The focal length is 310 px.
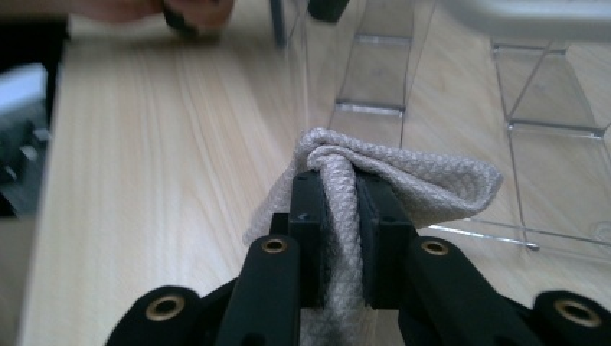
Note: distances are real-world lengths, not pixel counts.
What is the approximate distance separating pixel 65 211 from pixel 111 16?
13.5 cm

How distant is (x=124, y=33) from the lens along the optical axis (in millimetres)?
258

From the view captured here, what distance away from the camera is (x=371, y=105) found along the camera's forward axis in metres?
0.194

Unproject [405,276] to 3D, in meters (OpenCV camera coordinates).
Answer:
(0.023, 0.024, 0.072)

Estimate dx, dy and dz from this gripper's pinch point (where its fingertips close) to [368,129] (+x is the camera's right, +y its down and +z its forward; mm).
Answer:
(28, -34, 69)

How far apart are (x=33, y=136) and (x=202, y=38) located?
1275 mm

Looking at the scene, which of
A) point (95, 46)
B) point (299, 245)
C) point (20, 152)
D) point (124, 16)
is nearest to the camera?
point (299, 245)

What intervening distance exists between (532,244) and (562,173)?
1.97 inches

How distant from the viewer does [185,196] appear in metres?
0.157

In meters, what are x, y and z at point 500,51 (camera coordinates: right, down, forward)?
(0.143, -0.090, 0.226)

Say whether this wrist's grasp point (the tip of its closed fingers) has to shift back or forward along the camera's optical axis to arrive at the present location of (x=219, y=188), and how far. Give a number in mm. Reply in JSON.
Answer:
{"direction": "forward", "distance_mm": 47}

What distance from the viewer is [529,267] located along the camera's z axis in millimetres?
130

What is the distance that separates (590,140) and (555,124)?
18 millimetres

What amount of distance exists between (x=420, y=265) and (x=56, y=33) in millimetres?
333

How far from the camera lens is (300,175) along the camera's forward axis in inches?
3.96

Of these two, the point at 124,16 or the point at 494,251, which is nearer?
the point at 494,251

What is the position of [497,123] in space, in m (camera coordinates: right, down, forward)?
(0.113, -0.030, 0.182)

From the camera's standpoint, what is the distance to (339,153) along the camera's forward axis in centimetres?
10.6

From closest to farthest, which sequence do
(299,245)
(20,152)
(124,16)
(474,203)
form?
(299,245), (474,203), (124,16), (20,152)

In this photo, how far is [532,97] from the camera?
19.5 centimetres

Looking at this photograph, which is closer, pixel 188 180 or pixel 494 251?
pixel 494 251

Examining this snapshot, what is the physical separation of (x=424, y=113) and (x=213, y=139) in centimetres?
12.6

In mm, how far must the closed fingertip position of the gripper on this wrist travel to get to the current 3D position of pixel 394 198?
32

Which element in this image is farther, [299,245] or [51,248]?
[51,248]

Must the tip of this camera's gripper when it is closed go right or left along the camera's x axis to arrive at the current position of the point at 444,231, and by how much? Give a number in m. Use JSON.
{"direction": "right", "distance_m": 0.054}

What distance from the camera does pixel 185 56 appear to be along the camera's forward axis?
23.3 centimetres

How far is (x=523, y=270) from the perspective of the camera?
0.129m
